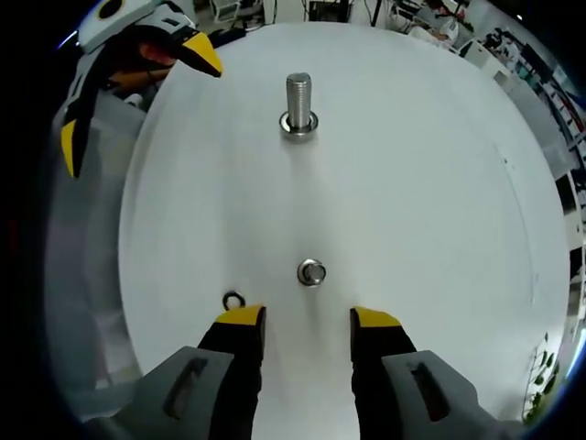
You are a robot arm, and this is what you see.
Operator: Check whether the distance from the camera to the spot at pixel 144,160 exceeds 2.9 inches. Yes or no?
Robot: yes
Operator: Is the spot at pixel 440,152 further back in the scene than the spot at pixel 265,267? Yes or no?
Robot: yes
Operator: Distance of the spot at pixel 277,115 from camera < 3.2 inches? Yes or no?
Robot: no
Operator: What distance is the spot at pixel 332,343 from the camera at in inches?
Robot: 5.1
